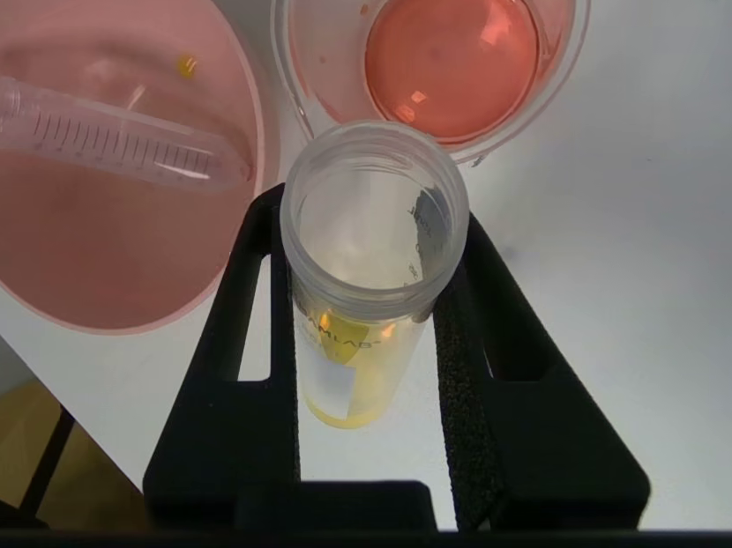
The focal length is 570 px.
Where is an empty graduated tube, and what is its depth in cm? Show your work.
Location: (108, 138)
Edges: (102, 171), (116, 108)
Apparent span = √((116 − 102)² + (171 − 108)²) = 65 px
Real span ≈ 2.9 cm
Depth = focal length × real span ÷ apparent span = 570 × 2.9 ÷ 65 = 25.4 cm
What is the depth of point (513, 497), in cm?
6.3
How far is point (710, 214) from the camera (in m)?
0.223
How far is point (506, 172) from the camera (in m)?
0.243
